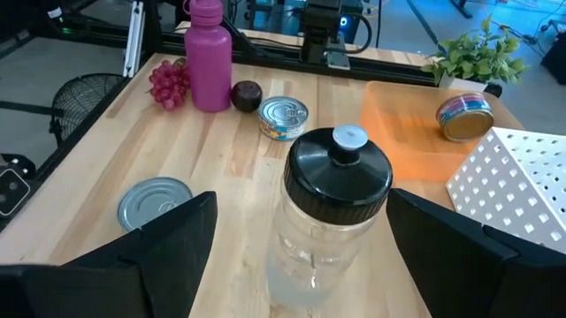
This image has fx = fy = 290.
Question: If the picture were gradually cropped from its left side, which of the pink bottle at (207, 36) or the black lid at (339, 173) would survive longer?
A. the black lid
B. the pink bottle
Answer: A

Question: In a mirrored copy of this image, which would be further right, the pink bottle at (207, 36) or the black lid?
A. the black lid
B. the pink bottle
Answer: B

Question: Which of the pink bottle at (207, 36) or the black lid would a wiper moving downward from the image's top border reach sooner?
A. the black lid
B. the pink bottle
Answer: B

